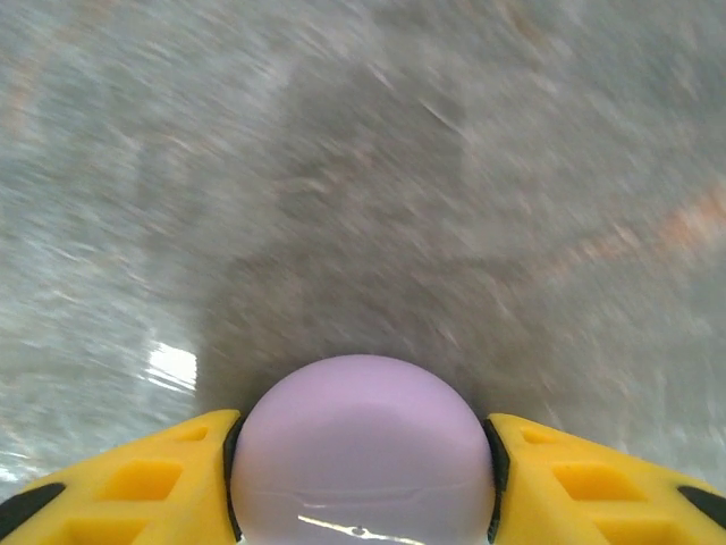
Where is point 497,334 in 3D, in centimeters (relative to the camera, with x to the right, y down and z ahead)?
(2.6, 1.3, 8.7)

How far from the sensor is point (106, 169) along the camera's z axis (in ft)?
0.26

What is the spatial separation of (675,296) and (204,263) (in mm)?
91

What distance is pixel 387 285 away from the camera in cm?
8.5

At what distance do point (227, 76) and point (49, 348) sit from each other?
6.6 centimetres

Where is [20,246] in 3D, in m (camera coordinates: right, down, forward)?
(-0.067, -0.004, 0.084)

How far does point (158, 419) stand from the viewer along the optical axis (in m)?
0.10

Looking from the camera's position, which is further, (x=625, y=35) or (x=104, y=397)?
(x=104, y=397)

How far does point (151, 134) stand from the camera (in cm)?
7.8

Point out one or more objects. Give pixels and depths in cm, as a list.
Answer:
- lilac charging case (362, 436): 7.5 cm

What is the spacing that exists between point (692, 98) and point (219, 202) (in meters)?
0.08

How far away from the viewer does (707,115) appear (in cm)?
7.5

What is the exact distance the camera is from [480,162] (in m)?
0.08

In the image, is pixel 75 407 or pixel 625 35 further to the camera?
pixel 75 407

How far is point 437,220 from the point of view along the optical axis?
8.1cm

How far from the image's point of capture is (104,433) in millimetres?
96

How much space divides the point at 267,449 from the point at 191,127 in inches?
2.26
